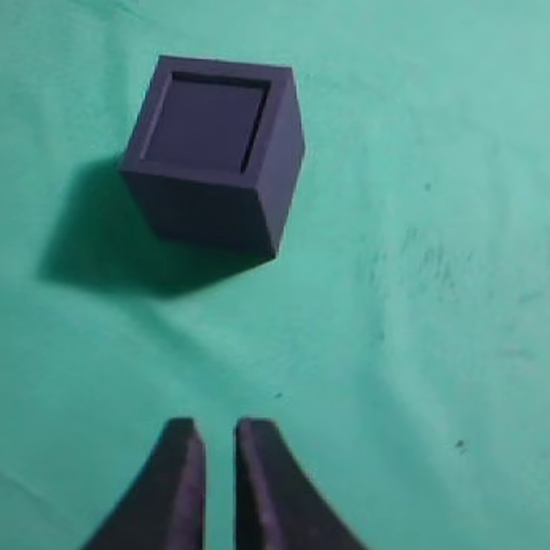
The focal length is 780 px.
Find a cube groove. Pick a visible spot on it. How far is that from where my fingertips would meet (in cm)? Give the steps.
Where the fingertips would meet: at (211, 412), depth ≈ 12.1 cm
Cube groove: at (216, 155), depth ≈ 42.5 cm
Ahead = object depth - fingertip depth = 42.5 - 12.1 = 30.4 cm
Right of the fingertips ≈ 0.0 cm
Down from the fingertips ≈ -7.6 cm
Straight-line distance = √(ahead² + right² + down²) = √(30.4² + 0.0² + (-7.6)²) = 31.3 cm
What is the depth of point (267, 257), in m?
0.478
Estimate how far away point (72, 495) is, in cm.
43.7
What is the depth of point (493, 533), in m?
0.387
